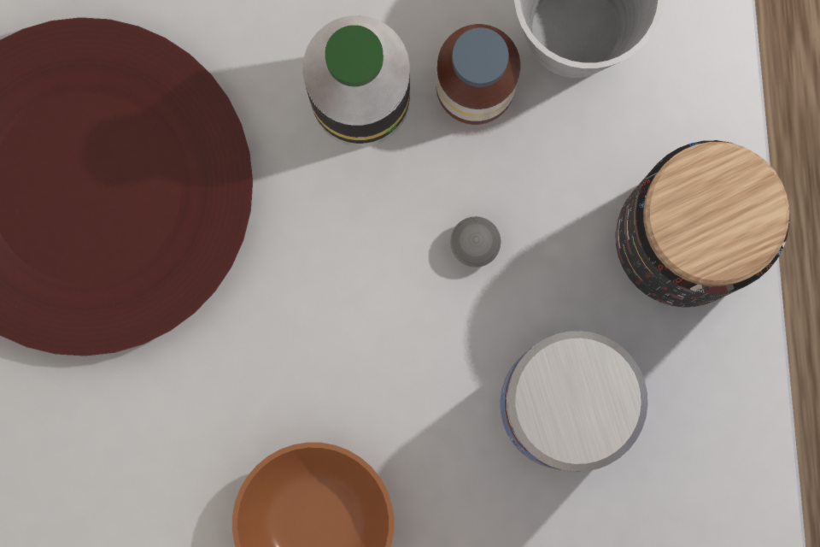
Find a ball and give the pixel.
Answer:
[475,242]

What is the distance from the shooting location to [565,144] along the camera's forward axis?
131.3 cm

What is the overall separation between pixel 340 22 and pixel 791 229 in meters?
1.02

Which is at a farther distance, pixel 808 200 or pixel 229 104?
pixel 808 200

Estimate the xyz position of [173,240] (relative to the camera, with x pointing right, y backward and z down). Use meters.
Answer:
(-0.135, -1.303, -0.019)

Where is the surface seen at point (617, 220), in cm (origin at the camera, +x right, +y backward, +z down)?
(11.9, -131.0, -3.1)

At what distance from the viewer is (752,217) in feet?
3.82

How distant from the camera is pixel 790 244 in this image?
2.15 m

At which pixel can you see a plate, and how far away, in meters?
[113, 186], 1.307 meters

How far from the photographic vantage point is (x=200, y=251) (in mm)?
1297

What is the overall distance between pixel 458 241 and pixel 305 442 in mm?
145

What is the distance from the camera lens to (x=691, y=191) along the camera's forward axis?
1.16 m

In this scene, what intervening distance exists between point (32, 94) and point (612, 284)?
0.35 metres

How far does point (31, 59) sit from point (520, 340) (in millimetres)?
324

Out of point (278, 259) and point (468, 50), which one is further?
point (278, 259)

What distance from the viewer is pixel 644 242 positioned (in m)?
1.18

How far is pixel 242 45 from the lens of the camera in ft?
4.32

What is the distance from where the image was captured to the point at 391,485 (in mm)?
1299
